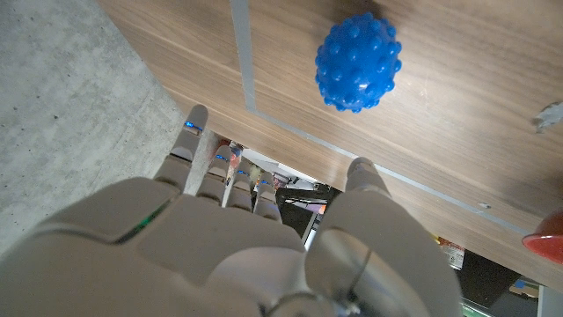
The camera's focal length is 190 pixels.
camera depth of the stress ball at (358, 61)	12.1cm
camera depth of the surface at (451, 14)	12.2cm
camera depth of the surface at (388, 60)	12.1cm
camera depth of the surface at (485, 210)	32.7cm
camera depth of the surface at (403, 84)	17.9cm
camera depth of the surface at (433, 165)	27.5cm
